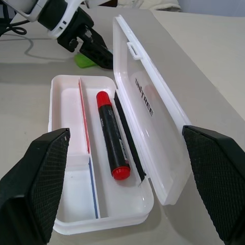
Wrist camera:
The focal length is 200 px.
Operator: How far does the red marker near [111, 136] lie from the point of view of this shot? No need to be exact. Say it as you would aloud.
Robot: two hundred fourteen millimetres
Operator: Checking: how far is pixel [230, 165] from my camera right now? No need to be exact. Say it as you would aloud.
Robot: sixty-seven millimetres
Operator: If I'm looking through this camera, how far away is pixel [117, 169]? No need to be exact. Say it as you would aloud.
Robot: one hundred eighty-seven millimetres
Operator: What's the z-distance of pixel [73, 69] from the camera? No need to be exact. Say it as you would aloud.
Robot: three hundred thirty-two millimetres
Operator: Say whether pixel [196, 91] is located less than 100 millimetres from the camera that shot this. Answer yes or no.
Robot: no
